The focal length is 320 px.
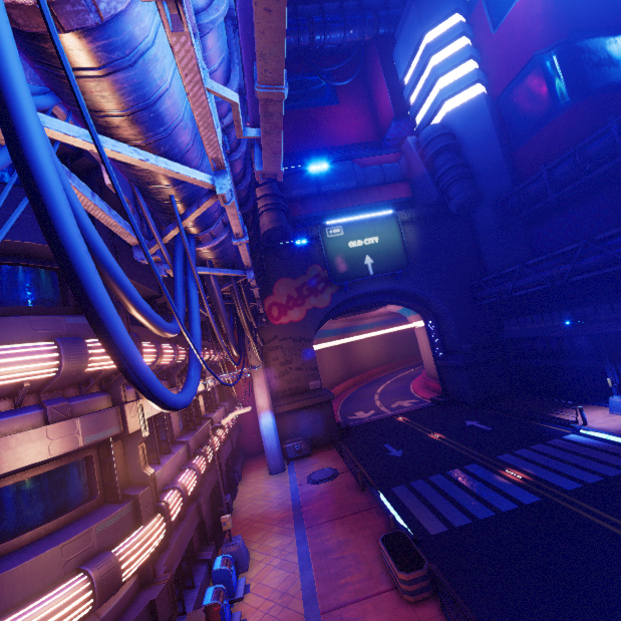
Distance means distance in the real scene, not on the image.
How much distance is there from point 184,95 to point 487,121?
114 feet

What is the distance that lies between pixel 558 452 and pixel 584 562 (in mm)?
8435

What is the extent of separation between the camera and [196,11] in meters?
4.97

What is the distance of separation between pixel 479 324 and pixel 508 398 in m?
6.83

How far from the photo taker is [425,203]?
102 feet

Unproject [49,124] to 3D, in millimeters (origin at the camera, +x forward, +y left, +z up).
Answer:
(2957, 2387, 1699)

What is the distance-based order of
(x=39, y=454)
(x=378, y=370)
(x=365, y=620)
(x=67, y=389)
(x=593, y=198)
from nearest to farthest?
(x=39, y=454) → (x=67, y=389) → (x=365, y=620) → (x=593, y=198) → (x=378, y=370)

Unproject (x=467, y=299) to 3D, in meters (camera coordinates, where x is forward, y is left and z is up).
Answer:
(30.04, -14.66, 1.03)

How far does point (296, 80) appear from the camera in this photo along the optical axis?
142ft

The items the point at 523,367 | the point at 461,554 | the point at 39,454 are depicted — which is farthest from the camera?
the point at 523,367

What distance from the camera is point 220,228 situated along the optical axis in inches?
272

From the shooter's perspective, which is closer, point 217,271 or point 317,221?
point 217,271

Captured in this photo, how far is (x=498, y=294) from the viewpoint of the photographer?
88.7 ft

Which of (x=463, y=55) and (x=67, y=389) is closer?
(x=67, y=389)

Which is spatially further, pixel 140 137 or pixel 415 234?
pixel 415 234

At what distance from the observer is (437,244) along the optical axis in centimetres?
3051

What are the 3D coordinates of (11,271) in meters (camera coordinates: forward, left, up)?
(7.43, 6.90, 0.90)

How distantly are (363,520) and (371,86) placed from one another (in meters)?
48.7

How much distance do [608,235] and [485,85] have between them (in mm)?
21249

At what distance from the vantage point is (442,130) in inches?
1132

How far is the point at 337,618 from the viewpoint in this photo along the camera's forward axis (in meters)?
9.57

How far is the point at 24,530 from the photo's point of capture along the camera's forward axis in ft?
21.5

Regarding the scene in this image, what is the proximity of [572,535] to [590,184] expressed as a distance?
22475mm
